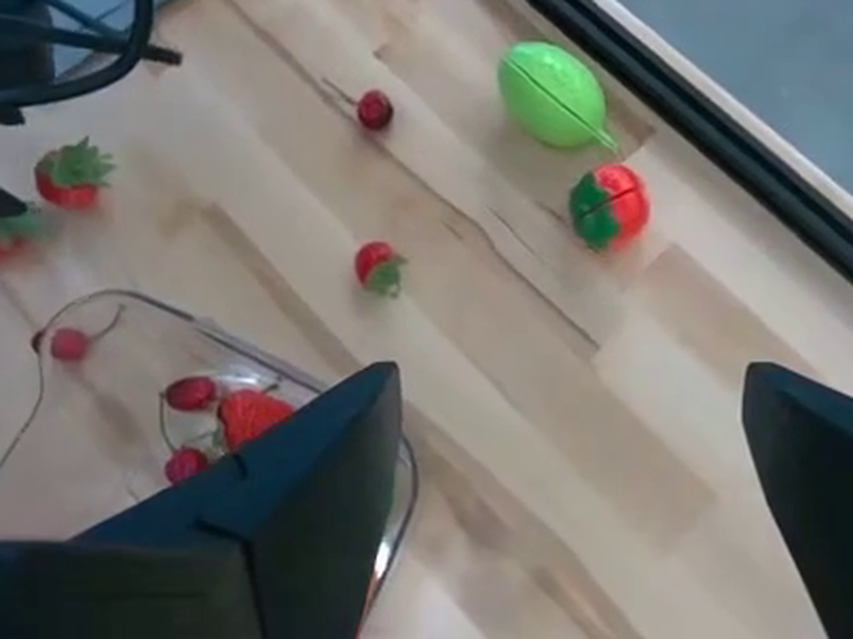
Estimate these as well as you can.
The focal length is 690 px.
### Side offset from my fingertips to the red berry at pixel (193, 392)?
Left: 18.5 centimeters

### Which way is the red strawberry at pixel (75, 168) from the fingertips, left or right, and how far?
Left: 26.5 centimeters

### Quick check: fingertips to the red strawberry at pixel (75, 168), along the approach axis, how far?
About 28.6 centimeters

### In the gripper frame, where vertically is the green fruit at pixel (551, 85) compared with the gripper's line of pointing?
Up: 1.9 centimeters

### Along the approach direction, how far is the red berry at pixel (193, 392) past the fingertips?
About 21.9 centimeters

